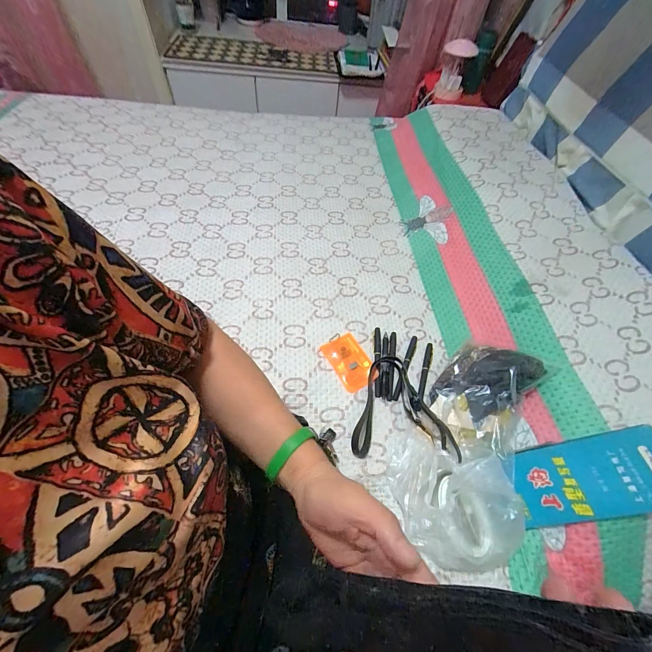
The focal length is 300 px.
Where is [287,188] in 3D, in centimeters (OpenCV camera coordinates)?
(-10.8, -38.9, 83.9)

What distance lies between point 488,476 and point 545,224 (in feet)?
1.939

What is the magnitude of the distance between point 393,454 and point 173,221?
0.714 m

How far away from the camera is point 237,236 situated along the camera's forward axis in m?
0.724

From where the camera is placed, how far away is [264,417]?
302mm

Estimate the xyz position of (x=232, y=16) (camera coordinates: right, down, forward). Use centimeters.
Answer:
(-50.7, -168.4, 161.8)

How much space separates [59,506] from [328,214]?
0.765 m

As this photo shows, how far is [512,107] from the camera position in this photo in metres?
0.996

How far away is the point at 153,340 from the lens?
24.2cm

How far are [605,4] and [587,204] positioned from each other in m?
0.522

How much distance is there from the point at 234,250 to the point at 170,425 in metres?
0.566

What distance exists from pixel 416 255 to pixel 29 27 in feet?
5.637

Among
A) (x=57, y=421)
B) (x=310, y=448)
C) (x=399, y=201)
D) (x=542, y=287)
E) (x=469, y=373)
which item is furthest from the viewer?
(x=399, y=201)

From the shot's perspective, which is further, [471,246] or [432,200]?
[432,200]

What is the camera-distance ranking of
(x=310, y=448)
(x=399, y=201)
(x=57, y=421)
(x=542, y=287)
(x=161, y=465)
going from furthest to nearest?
(x=399, y=201) > (x=542, y=287) > (x=310, y=448) > (x=161, y=465) > (x=57, y=421)

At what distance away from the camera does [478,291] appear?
0.629 m

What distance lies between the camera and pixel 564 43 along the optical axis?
2.809 feet

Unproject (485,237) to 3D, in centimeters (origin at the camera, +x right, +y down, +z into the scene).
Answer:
(36.1, -20.0, 67.4)

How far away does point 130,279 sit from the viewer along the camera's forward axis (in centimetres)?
22.2

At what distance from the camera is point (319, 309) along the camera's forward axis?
0.630 meters

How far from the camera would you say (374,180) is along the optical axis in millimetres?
893

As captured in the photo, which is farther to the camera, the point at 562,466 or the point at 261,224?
the point at 261,224
